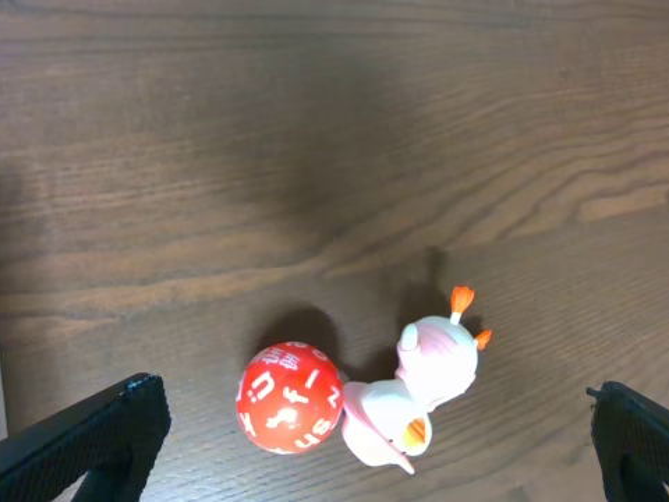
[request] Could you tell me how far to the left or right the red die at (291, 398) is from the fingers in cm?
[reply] left 4.5 cm
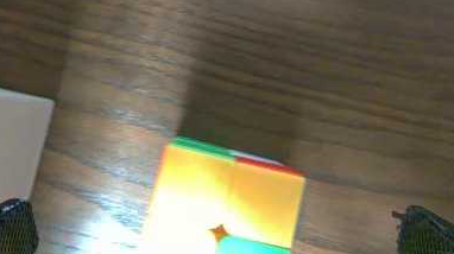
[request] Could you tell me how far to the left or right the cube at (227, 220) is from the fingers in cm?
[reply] right 0.5 cm
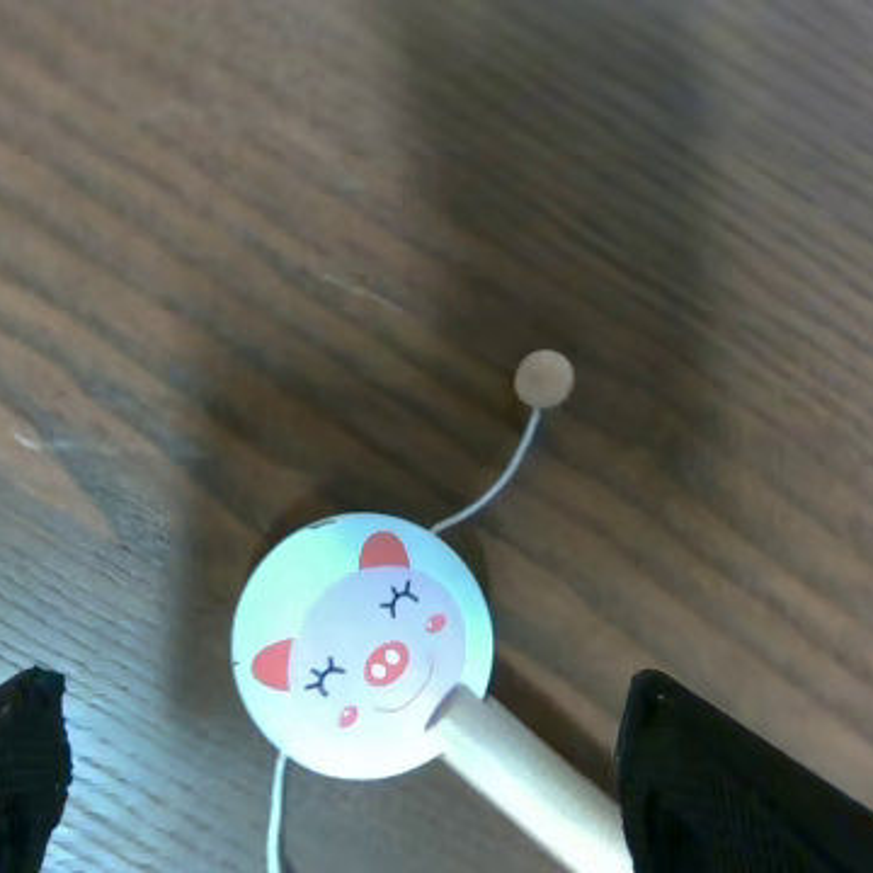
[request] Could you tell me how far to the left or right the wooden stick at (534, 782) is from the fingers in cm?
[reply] right 4.0 cm
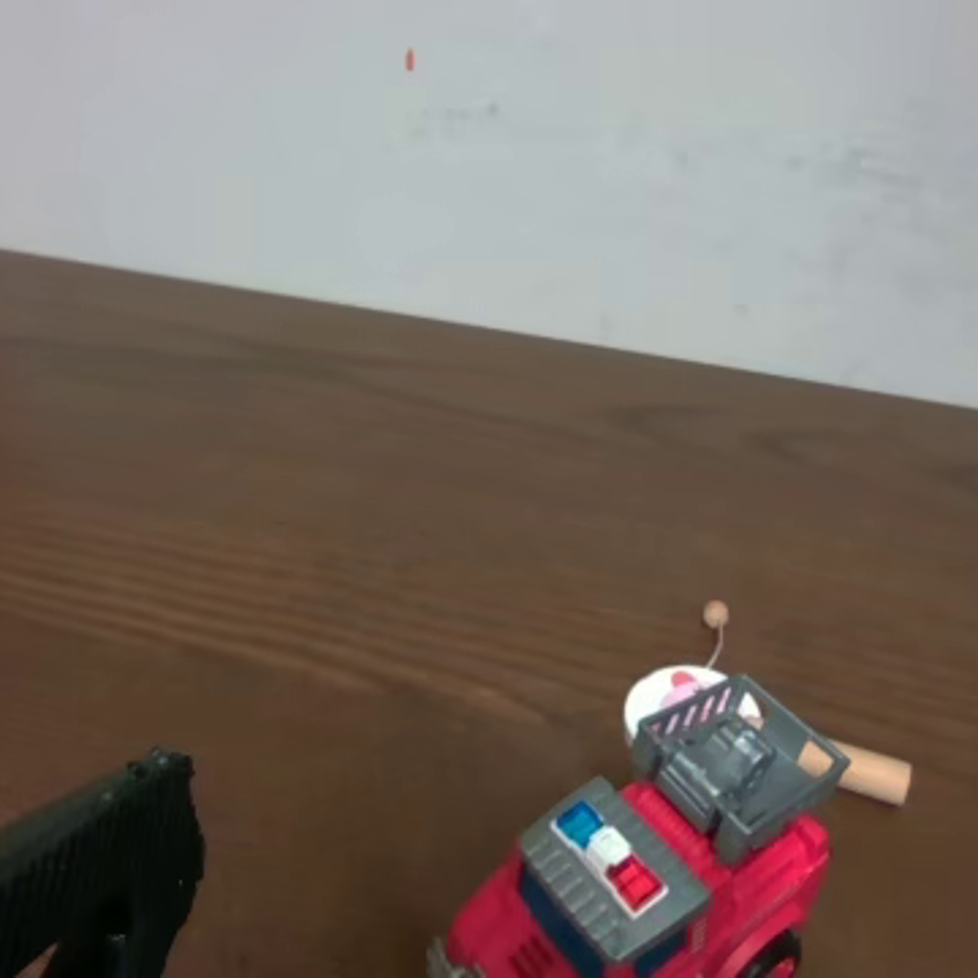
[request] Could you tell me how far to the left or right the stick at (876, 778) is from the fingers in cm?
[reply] right 9.3 cm
